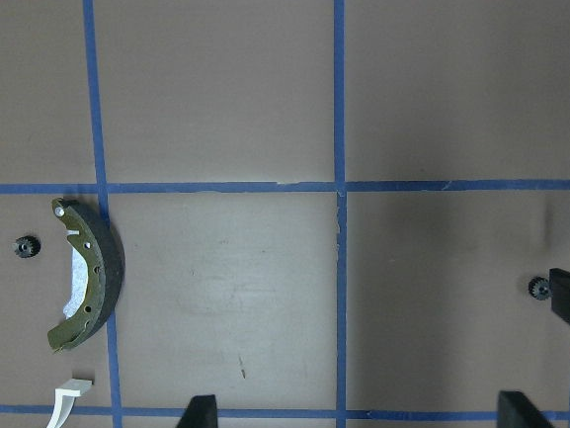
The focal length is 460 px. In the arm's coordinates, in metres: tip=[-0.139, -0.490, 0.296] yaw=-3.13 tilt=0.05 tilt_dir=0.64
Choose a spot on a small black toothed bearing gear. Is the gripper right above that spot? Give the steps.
Small black toothed bearing gear: at (27, 246)
Where the gripper would land: (343, 254)
Offset right in the picture: about -0.318 m
Offset up in the picture: about 0.011 m
Picture right, in the arm's axes = (cos(yaw), sin(yaw)) = (cos(-3.13), sin(-3.13)) = (-1.000, -0.012)
Picture up, in the arm's axes = (-sin(yaw), cos(yaw)) = (0.012, -1.000)
Move = offset right * picture right + offset up * picture up = -0.318 * (-1.000, -0.012) + 0.011 * (0.012, -1.000) = (0.318, -0.007) m
Target = tip + move = (-0.139, -0.490) + (0.318, -0.007) = (0.179, -0.497) m
Distance to move = sqrt(0.318^2 + (-0.007)^2) = 0.318 m
Lined up (within 0.02 m)? 0.318 >= 0.02, so no
